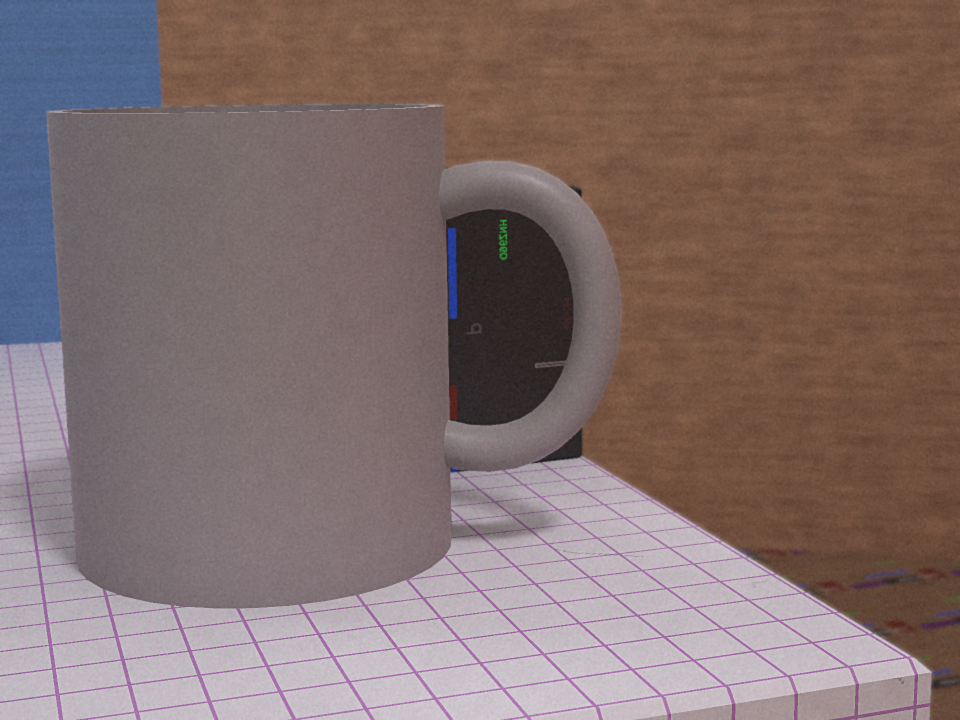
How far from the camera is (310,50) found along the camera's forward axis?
3209 mm

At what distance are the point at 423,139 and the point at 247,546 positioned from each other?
8.6cm

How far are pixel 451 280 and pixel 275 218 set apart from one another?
104 millimetres

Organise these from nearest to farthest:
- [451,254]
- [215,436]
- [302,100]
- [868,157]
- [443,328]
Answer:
[215,436]
[443,328]
[451,254]
[868,157]
[302,100]

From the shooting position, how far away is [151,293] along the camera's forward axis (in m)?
0.28

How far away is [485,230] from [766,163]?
2.76m

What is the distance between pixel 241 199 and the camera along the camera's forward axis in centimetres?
27.3

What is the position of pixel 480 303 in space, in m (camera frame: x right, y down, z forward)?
(0.000, -0.014, 0.379)

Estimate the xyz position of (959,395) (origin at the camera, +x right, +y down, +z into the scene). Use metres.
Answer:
(0.980, 0.073, 3.049)

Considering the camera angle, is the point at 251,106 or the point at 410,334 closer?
the point at 410,334

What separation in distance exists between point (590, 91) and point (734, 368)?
65.3 cm

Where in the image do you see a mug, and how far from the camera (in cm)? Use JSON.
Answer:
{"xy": [284, 344], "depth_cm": 28.0}

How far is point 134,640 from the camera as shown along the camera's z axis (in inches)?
10.71

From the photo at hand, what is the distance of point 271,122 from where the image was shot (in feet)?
0.89

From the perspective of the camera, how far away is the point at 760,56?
3.01 meters

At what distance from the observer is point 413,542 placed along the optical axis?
303 mm

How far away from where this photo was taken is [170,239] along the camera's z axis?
27.6cm
